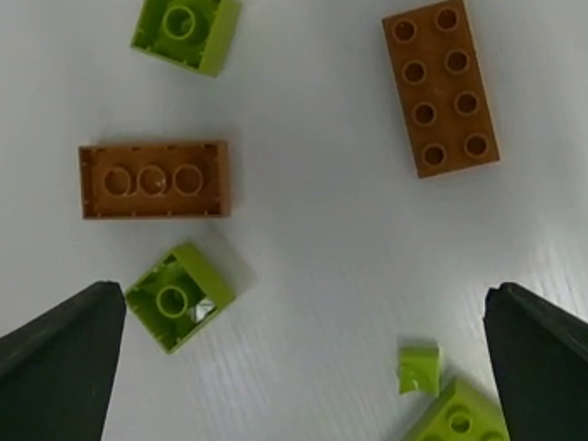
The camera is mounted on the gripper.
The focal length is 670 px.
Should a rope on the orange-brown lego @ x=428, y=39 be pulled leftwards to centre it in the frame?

yes

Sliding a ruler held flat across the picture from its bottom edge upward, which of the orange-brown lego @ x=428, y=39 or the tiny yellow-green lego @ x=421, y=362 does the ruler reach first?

the tiny yellow-green lego

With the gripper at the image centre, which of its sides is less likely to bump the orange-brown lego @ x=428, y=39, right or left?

left

